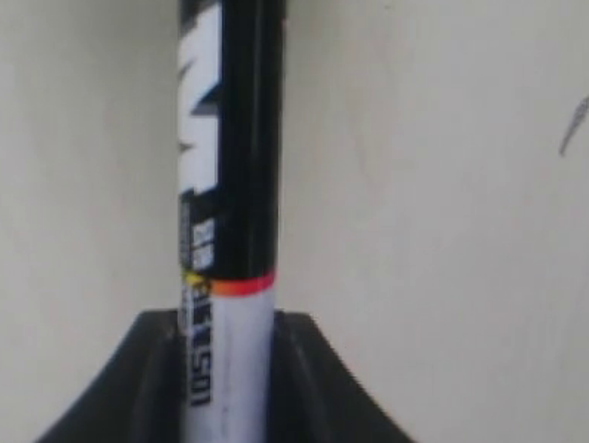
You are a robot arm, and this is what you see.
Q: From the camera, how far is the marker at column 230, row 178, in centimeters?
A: 9.3
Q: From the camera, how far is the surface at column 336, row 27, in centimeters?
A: 15.1
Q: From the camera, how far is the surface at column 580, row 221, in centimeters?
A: 17.3
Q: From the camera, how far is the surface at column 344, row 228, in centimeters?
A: 16.9
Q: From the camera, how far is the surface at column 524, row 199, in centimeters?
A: 17.0
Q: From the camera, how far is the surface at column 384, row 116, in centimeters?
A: 16.0
